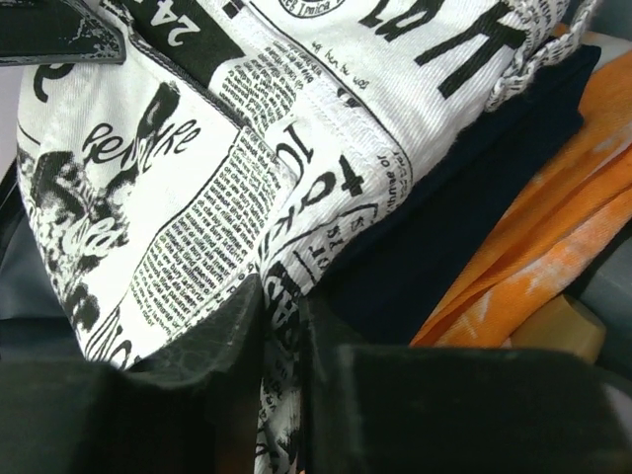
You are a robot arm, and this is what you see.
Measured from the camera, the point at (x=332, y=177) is 12 cm away.
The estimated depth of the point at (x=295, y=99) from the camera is 14 cm.
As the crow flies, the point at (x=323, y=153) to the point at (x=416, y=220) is 4 cm.
